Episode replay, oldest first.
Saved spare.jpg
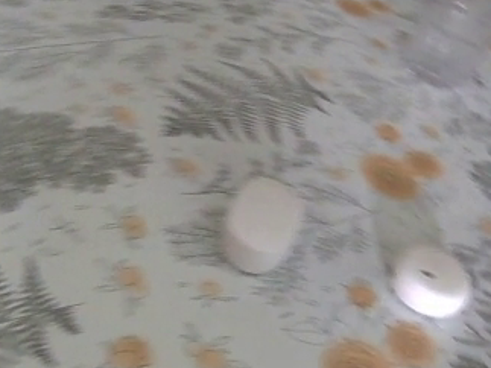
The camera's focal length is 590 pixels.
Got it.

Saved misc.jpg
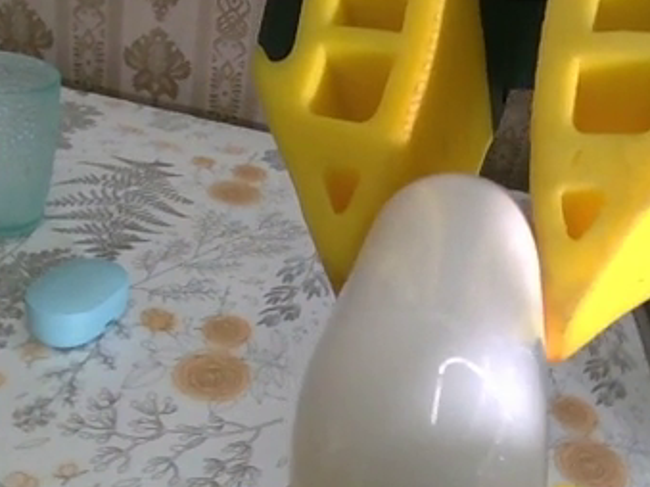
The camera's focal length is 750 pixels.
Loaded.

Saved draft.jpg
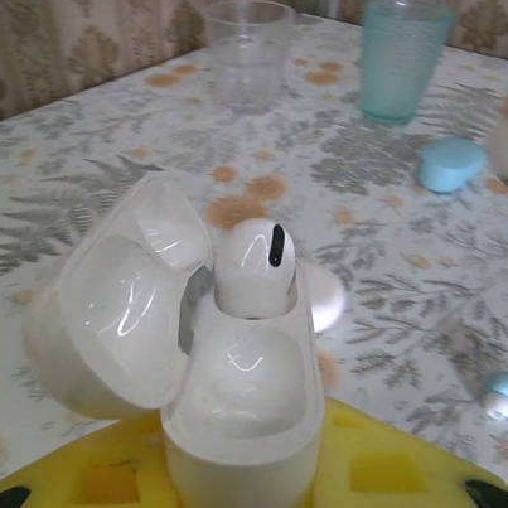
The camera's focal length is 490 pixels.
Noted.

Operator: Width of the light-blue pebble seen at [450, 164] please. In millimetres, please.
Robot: 48
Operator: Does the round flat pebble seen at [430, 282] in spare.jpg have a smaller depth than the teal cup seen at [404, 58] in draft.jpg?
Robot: yes
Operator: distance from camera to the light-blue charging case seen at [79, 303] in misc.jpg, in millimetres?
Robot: 379
